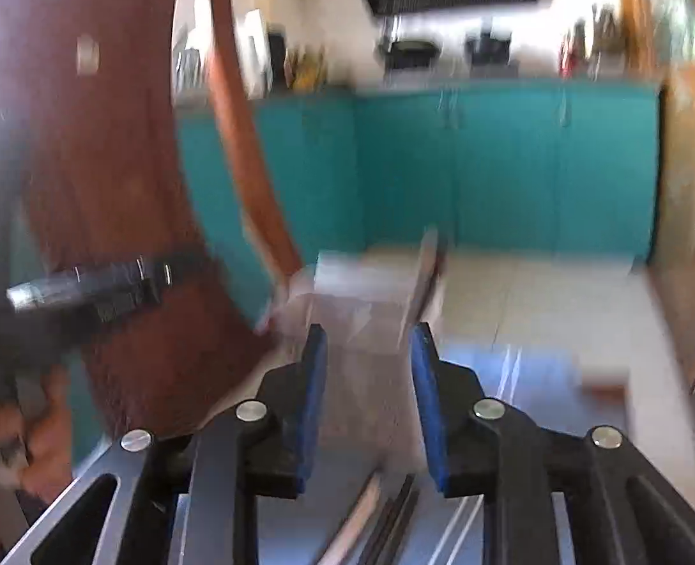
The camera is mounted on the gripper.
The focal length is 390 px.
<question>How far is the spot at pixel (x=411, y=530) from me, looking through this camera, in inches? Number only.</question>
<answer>11.1</answer>
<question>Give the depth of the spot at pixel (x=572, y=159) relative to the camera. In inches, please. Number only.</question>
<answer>50.2</answer>
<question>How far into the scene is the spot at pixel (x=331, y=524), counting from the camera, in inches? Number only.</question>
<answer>11.8</answer>
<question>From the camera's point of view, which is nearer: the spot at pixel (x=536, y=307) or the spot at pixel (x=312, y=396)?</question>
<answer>spot at pixel (x=312, y=396)</answer>
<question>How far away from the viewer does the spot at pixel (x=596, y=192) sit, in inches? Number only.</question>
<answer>50.4</answer>
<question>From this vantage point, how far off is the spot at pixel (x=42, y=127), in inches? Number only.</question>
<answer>8.8</answer>
